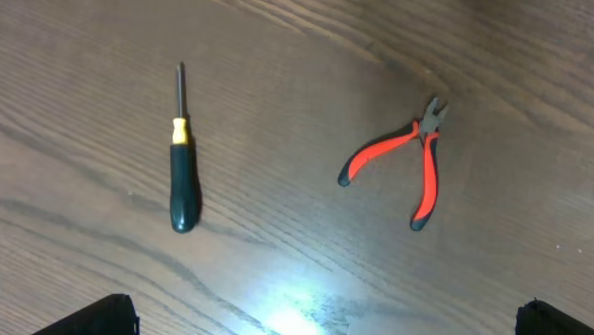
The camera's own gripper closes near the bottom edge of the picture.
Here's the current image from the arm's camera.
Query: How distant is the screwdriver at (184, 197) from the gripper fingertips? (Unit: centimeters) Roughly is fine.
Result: Around 27 centimeters.
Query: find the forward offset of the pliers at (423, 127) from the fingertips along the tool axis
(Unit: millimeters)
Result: Around 245 millimeters.
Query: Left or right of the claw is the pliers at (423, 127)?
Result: Right.
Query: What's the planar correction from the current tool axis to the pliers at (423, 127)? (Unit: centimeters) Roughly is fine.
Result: Right 8 centimeters and down 3 centimeters.
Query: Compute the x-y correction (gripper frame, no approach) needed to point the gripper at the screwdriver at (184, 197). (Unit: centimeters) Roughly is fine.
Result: Left 12 centimeters and down 9 centimeters.
